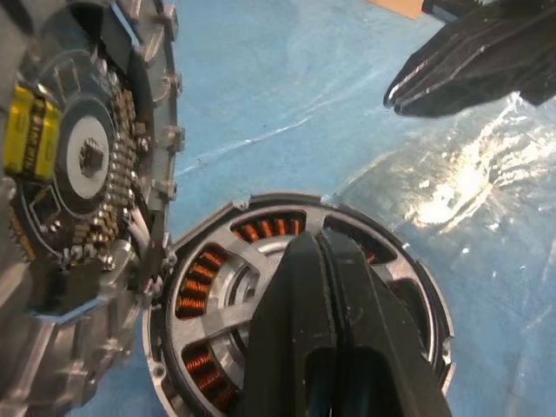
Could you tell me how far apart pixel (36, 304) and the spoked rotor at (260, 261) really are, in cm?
Approx. 6.8 cm.

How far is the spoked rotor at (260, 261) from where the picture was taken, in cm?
Approx. 11.8 cm.

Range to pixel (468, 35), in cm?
Approx. 11.6 cm.

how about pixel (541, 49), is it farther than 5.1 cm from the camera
Yep.

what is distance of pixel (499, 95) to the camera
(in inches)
Approx. 5.0 in.

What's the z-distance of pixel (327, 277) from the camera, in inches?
Approx. 2.8 in.

